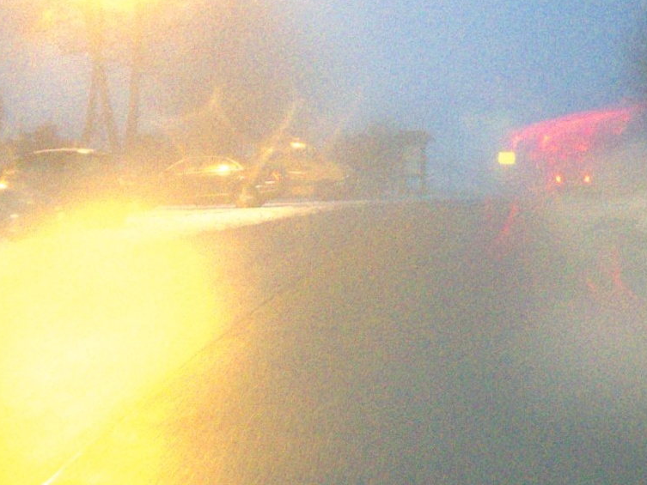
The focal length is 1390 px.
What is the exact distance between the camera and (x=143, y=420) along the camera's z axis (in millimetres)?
7975

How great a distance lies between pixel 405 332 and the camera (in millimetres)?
11619

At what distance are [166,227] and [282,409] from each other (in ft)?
57.7

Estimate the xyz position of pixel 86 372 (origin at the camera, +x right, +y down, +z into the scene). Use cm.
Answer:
(-158, 82, 949)

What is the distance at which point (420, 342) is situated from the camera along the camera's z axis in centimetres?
1085

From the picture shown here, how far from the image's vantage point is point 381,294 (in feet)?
47.8

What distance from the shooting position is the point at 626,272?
16.0m

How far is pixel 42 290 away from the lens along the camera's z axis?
48.3 feet

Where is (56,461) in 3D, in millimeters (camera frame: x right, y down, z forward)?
(-1302, 1018, 6974)

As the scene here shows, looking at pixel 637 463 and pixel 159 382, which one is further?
pixel 159 382

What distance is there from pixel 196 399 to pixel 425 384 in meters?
1.53

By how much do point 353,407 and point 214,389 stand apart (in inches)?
42.9

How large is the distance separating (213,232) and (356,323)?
13.5 meters

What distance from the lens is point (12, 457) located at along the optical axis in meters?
7.01

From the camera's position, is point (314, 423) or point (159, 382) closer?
point (314, 423)

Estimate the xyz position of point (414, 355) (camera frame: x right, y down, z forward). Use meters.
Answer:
(0.67, 0.78, 10.13)

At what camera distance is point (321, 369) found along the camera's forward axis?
9.57 m

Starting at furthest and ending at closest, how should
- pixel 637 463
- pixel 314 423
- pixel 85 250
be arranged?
1. pixel 85 250
2. pixel 314 423
3. pixel 637 463

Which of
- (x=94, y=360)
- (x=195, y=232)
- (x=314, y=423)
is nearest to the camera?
(x=314, y=423)

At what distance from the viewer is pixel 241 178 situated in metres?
38.7

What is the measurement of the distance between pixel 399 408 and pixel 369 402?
19 cm

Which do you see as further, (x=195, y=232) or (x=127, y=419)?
(x=195, y=232)

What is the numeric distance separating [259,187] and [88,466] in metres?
31.8
